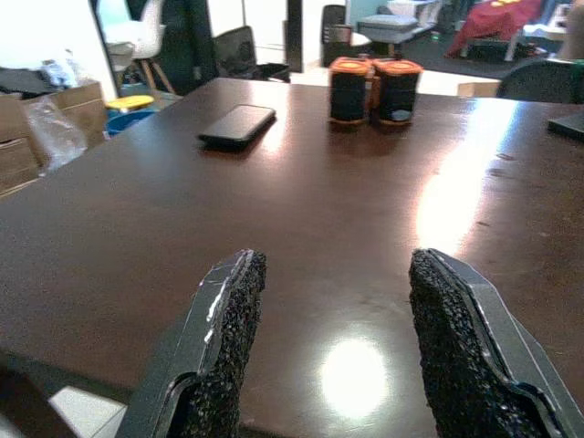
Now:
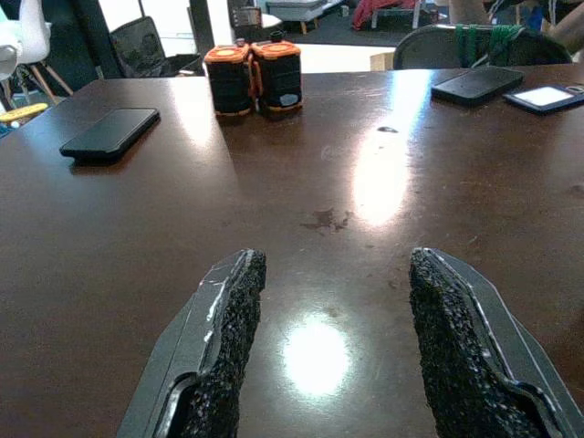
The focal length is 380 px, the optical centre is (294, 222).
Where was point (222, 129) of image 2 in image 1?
[332, 134]
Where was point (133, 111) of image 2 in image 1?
[254, 108]
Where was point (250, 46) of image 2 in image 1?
[372, 62]
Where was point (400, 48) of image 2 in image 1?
[507, 79]
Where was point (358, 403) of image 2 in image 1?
hidden
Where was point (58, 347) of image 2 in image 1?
hidden
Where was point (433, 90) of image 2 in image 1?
[551, 123]
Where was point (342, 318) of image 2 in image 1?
hidden
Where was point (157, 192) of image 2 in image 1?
[281, 182]
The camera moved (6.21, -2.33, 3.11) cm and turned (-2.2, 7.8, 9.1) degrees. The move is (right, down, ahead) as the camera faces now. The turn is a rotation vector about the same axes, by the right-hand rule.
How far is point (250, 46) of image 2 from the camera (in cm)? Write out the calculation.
Same point in image 1: (372, 62)
Lens distortion: small
Corrected for the turn = (372, 62) rotated by (2.2, -7.8, -9.1) degrees = (293, 41)
Disparity in x = 293 - 250 = 43 px
Pixels from centre = 293 - 294 = -1 px
Depth = (focal length * move right - pixels from centre * move ahead) / disparity = (380 * 6.21 - (-1) * 3.11) / 43 = (2359.8 - (-3.11)) / 43 = 2362.91 / 43 = 55.0 cm
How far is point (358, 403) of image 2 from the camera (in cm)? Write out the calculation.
Same point in image 1: hidden, so can't triangulate
Estimated depth ~ 20.6 cm
